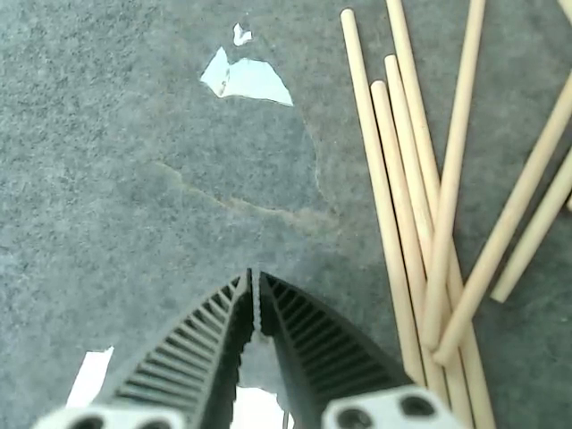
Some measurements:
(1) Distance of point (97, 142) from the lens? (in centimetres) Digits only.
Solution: 18.7
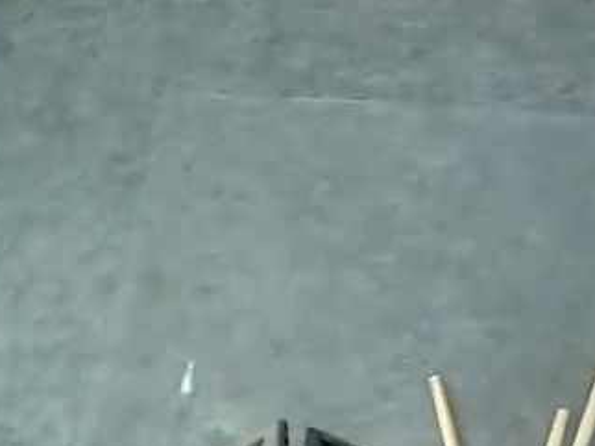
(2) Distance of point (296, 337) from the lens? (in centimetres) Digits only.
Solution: 36.7
